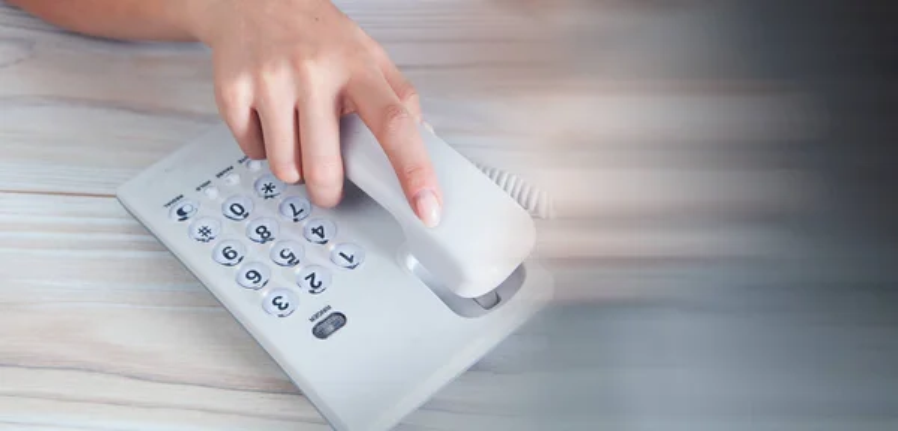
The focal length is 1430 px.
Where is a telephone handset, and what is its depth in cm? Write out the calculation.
Pixel: (466, 216)
Endpoints: (341, 130), (515, 268)
Size in the image = sqrt((515 - 341)^2 + (268 - 130)^2) = 222 px
Real size: about 13.5 cm
Distance = focal length * real size / size in the image = 1430 * 13.5 / 222 = 87.0 cm
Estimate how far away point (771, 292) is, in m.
0.819
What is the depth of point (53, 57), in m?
1.064
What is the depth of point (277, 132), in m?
0.927
